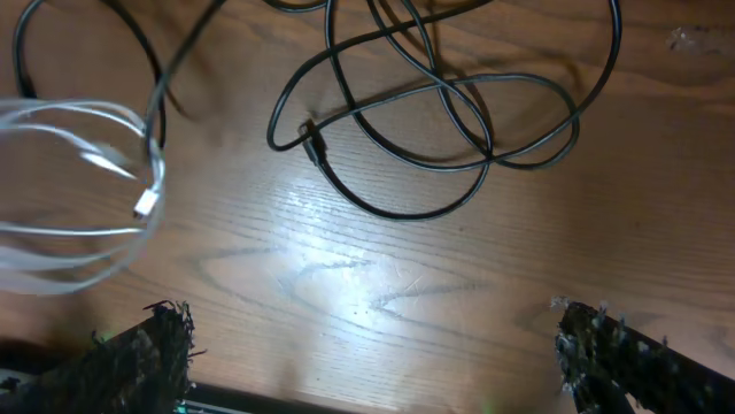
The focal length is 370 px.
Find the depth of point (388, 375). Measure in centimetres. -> around 40.2 cm
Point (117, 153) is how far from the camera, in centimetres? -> around 34.3 cm
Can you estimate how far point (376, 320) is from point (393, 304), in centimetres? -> around 2.7 cm
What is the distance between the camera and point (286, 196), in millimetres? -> around 340 mm
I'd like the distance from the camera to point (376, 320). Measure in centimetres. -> around 37.8 cm
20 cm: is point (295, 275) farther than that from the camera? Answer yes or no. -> yes
